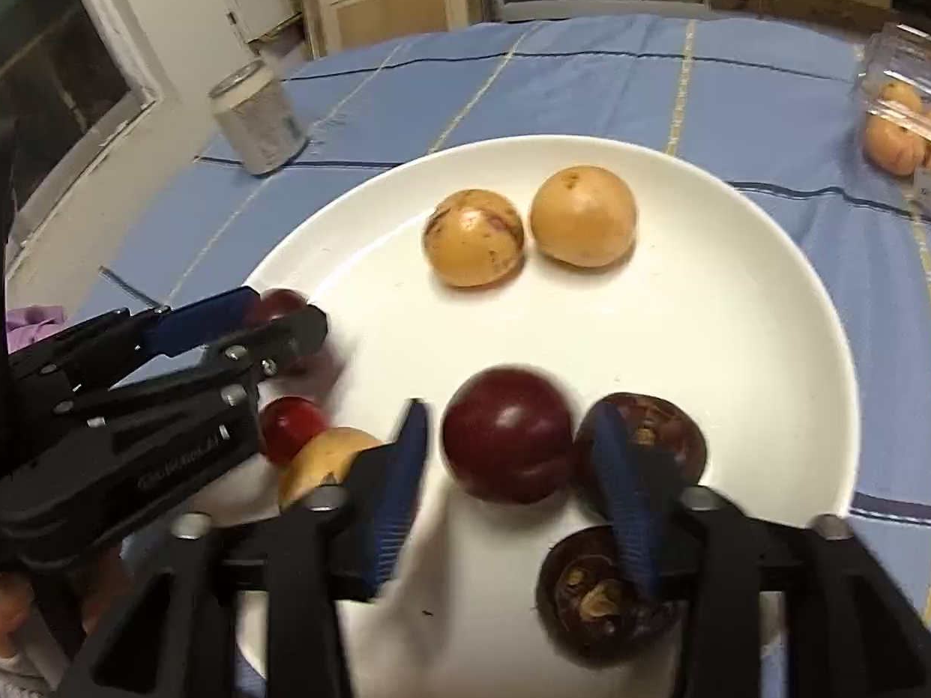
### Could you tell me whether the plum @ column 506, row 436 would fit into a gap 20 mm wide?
no

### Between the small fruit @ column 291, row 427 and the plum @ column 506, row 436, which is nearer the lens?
the plum

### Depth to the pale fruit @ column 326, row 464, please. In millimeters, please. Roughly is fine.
131 mm

